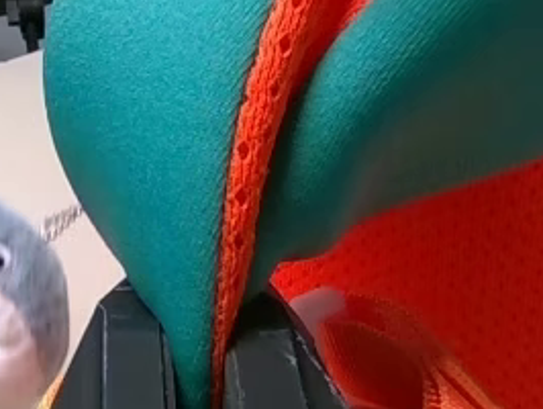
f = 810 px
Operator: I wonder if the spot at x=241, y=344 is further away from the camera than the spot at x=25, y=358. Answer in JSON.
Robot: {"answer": false}
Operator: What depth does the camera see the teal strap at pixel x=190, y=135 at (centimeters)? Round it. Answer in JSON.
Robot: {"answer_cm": 9}
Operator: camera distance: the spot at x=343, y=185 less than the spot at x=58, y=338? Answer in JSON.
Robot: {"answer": true}
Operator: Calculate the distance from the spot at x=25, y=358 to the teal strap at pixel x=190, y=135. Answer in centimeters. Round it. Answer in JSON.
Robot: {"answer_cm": 18}
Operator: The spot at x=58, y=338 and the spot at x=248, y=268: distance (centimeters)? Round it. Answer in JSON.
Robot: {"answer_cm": 18}
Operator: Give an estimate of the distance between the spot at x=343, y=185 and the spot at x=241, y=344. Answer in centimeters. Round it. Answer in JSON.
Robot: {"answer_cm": 2}
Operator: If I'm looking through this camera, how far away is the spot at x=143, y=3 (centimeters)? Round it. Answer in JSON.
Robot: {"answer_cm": 10}
